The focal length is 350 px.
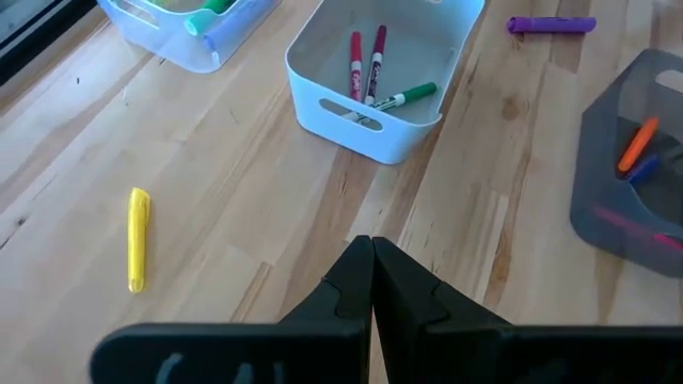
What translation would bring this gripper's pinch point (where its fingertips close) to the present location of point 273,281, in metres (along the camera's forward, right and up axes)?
(0.177, -0.068, -0.052)

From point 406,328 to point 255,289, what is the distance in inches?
9.25

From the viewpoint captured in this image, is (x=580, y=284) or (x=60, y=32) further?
(x=60, y=32)

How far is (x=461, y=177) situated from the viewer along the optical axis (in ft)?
1.14

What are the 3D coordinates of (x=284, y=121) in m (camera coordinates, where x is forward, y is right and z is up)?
(0.349, -0.060, 0.075)

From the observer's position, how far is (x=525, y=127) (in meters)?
0.38

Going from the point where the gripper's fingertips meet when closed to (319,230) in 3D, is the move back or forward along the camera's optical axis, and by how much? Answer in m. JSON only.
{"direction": "forward", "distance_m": 0.199}

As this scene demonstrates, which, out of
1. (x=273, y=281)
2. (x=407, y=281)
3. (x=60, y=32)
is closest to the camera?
(x=407, y=281)

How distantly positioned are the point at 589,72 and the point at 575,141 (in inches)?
4.65

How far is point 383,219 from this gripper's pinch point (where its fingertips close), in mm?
212

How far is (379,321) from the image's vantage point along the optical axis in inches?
3.56

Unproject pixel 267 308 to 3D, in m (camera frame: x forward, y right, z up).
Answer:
(0.277, -0.062, -0.091)

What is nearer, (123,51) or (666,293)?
(666,293)

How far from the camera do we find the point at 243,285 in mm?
283

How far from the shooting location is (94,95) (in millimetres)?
336

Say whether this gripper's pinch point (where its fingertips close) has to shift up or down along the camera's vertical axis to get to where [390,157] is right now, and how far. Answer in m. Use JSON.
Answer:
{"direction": "up", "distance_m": 0.055}

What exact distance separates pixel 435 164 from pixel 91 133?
0.33 meters

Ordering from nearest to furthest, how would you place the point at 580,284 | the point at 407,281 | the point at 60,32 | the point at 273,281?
the point at 407,281 → the point at 273,281 → the point at 580,284 → the point at 60,32

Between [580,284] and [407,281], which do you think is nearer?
[407,281]

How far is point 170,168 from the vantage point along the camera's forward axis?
31.6cm

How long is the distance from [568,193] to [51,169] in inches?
19.42

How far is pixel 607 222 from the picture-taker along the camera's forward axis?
0.996 ft

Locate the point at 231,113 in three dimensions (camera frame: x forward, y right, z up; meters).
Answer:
(0.346, -0.113, 0.082)

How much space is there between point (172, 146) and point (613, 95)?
1.445 ft

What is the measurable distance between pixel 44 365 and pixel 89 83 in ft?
0.84

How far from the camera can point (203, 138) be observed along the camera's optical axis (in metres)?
0.33

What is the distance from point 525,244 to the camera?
0.33 m
